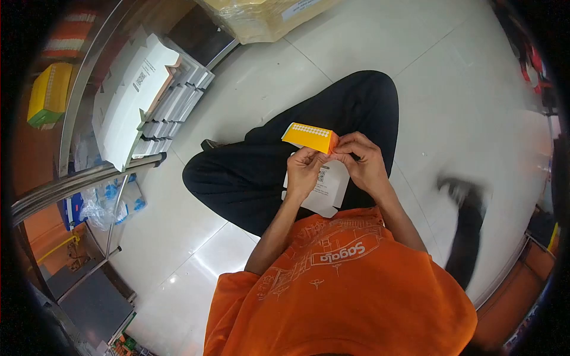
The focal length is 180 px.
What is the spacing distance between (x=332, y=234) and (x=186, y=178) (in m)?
0.38

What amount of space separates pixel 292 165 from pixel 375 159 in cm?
15.7

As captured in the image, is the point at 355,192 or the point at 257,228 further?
the point at 257,228

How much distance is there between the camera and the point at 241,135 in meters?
0.56

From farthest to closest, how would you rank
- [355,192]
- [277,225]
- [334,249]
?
[355,192] → [277,225] → [334,249]

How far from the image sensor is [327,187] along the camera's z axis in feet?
1.43

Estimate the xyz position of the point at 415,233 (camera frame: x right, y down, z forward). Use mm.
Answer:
(270, 115, 305)

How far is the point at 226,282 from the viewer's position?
0.32 m

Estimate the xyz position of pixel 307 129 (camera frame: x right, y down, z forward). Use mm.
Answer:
(38, -101, 354)

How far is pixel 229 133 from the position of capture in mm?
571

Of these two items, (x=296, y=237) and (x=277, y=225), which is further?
(x=296, y=237)

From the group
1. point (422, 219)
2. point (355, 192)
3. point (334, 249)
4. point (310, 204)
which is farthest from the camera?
point (422, 219)

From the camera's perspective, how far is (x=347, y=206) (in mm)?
401

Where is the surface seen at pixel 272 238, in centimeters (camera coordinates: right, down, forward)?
(-3.3, 12.1, 35.9)

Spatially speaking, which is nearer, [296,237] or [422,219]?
[296,237]

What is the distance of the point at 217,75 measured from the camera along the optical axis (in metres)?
0.60

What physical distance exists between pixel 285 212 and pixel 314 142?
0.15 metres

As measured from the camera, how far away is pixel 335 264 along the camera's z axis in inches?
9.88

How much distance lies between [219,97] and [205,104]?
0.209 feet

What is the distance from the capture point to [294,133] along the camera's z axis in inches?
14.54

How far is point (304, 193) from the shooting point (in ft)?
1.16

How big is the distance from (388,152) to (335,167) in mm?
149

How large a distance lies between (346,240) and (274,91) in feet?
1.67
